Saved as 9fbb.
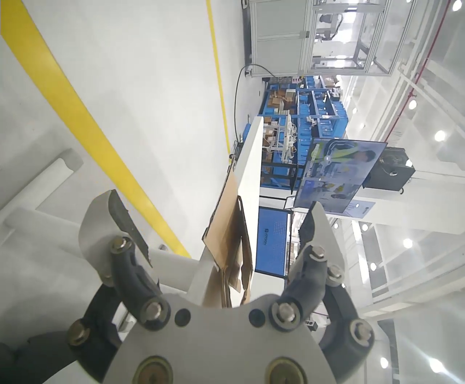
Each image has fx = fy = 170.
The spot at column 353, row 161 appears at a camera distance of 6.9 feet.
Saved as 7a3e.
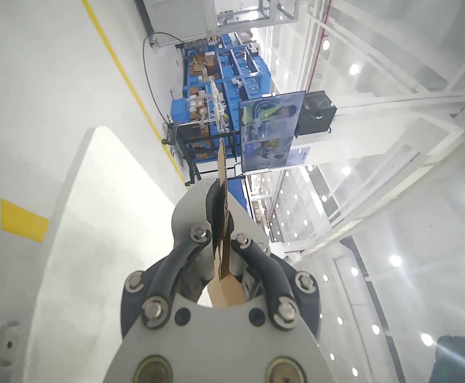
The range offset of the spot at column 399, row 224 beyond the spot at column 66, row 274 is 11.6 feet.
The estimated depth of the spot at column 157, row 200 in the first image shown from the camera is 3.4 feet.
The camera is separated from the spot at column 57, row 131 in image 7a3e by 2.6 feet.
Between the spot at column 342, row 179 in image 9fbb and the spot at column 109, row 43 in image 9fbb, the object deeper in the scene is the spot at column 342, row 179 in image 9fbb.
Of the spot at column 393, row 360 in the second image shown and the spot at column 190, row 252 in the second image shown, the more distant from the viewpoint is the spot at column 393, row 360 in the second image shown.
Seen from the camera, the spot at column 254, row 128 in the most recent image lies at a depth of 7.8 feet.
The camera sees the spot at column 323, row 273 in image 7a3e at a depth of 20.1 feet.
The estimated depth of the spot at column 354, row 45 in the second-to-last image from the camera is 7.6 feet.
